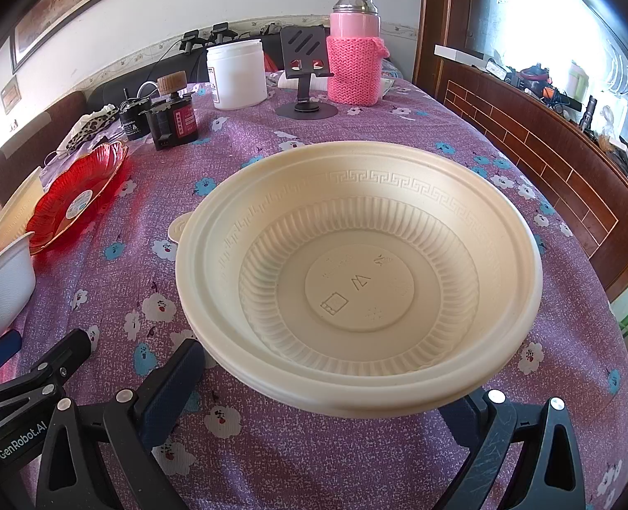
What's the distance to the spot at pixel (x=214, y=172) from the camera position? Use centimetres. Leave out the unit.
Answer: 19.9
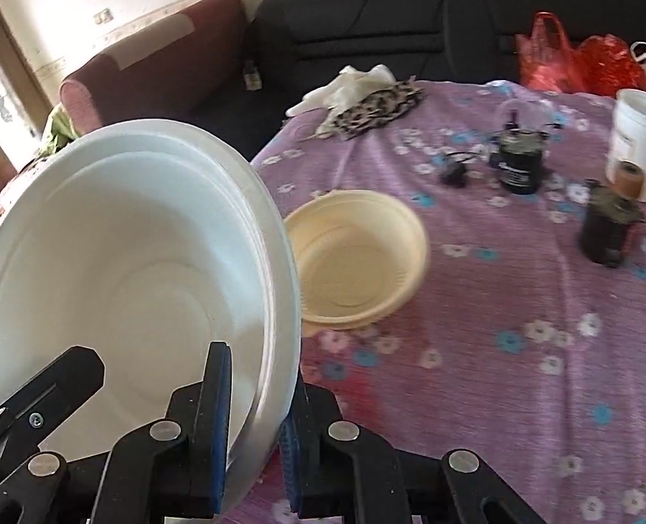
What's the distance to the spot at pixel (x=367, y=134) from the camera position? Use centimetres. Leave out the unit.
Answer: 55.8
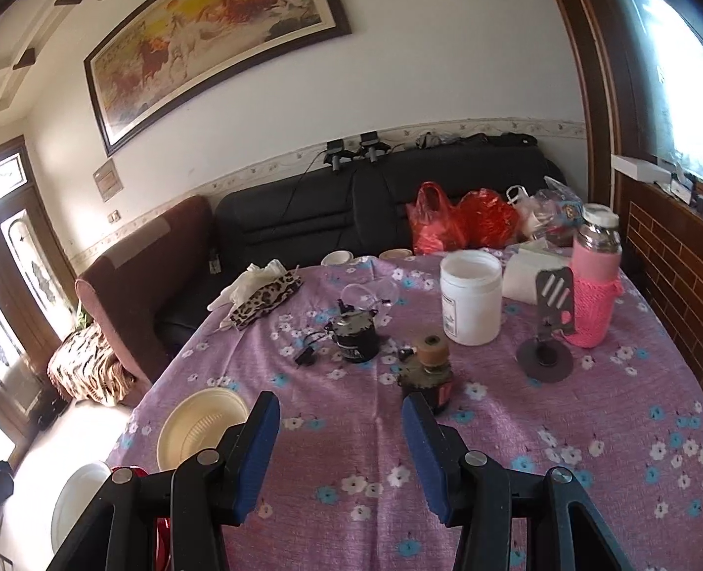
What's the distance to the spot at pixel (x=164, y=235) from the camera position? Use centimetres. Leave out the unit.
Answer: 137.4
